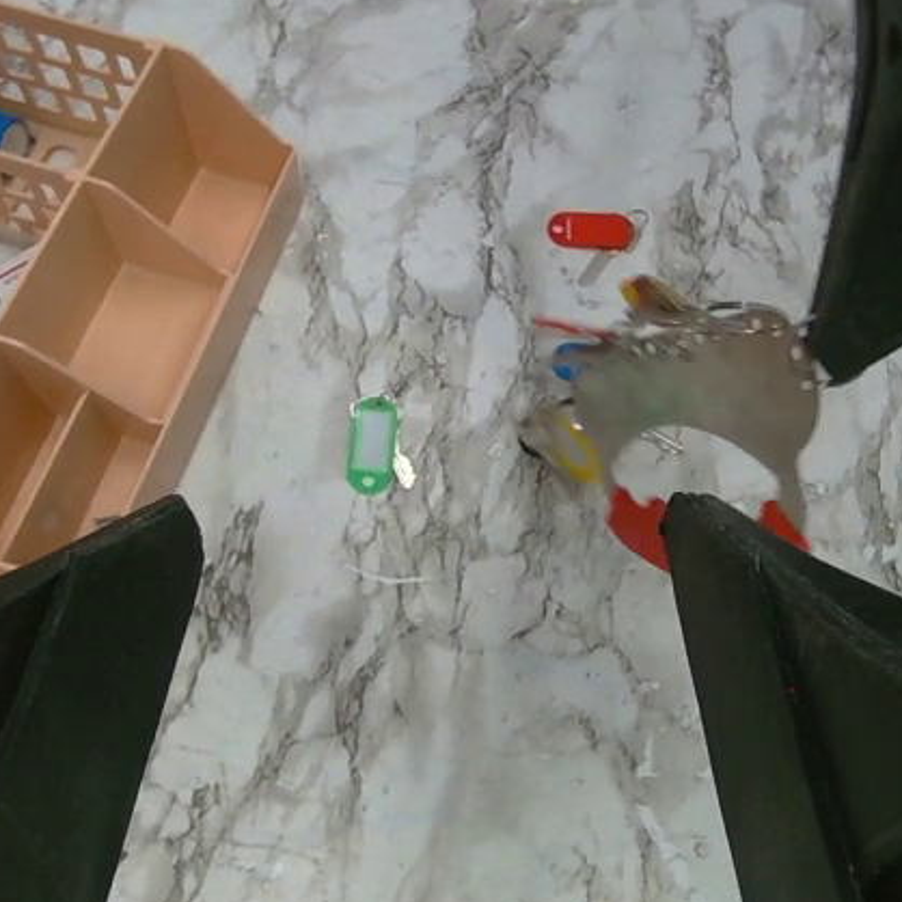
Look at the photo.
Q1. If the gripper and the red clip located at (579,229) were listed in the camera's left-to-right order, would the red clip come first?
A1. No

Q2. In a sideways sweep starting at the far right edge of the camera view, does the gripper line up with the red clip after or before its current spot?
A2. Before

